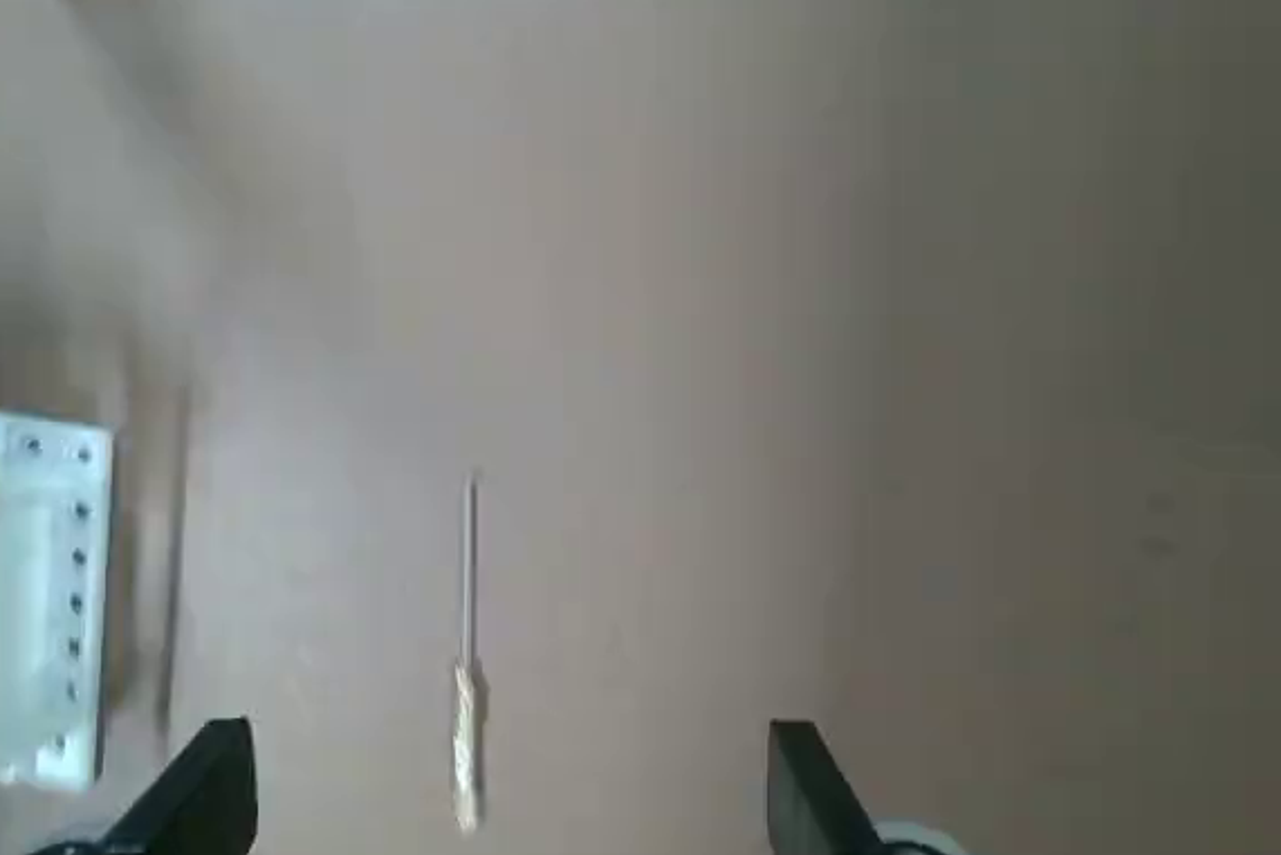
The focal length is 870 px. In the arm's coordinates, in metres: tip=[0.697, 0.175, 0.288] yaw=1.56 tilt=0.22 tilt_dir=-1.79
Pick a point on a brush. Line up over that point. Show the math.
Brush: at (469, 672)
Spot straight below the gripper: (672, 492)
Error right in the image ≈ -0.109 m
Error up in the image ≈ -0.099 m
Image right, in the arm's axes = (cos(yaw), sin(yaw)) = (cos(1.56), sin(1.56)) = (0.011, 1.000)
Image up, in the arm's axes = (-sin(yaw), cos(yaw)) = (-1.000, 0.011)
Move = error right × image right + error up × image up = -0.109 × (0.011, 1.000) + (-0.099) × (-1.000, 0.011) = (0.098, -0.110) m
Target = tip + move = (0.697, 0.175) + (0.098, -0.110) = (0.795, 0.065) m
Distance to move = √(0.098² + (-0.110)²) = 0.147 m
Lined up already (within 0.02 m)? 0.147 ≥ 0.02, so no
